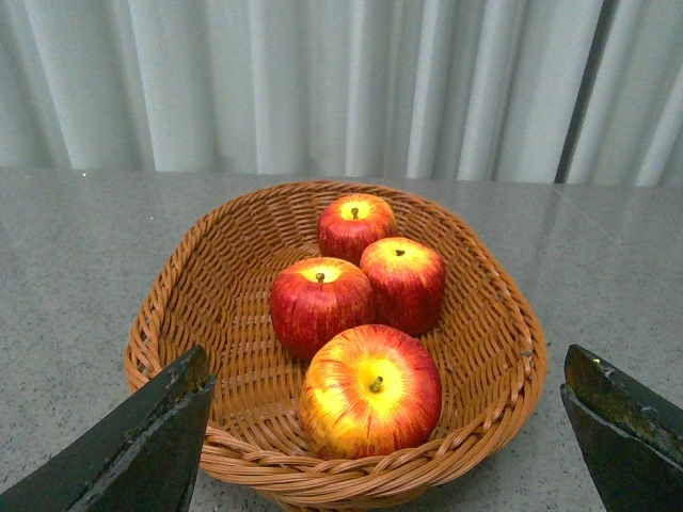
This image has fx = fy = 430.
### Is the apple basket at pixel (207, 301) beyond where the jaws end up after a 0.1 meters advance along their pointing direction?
yes

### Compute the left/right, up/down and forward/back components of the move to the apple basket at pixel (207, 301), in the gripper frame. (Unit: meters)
In the gripper's frame, the offset from the fingertips to the apple basket at pixel (207, 301) is 0.109 meters to the left, 0.116 meters down and 0.186 meters forward.

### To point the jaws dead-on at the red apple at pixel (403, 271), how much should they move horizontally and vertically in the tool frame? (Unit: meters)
Aligning the claw with the red apple at pixel (403, 271) in the gripper frame takes 0.035 meters to the right and 0.085 meters down.

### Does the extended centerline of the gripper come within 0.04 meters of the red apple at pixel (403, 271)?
no

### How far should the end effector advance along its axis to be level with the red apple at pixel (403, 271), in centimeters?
Approximately 17.8 centimeters.

